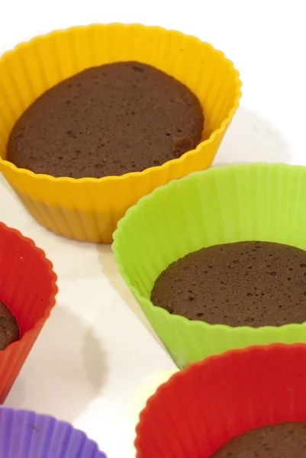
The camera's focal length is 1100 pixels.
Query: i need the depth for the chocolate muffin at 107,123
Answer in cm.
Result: around 32 cm
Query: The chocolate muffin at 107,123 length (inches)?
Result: around 2 in
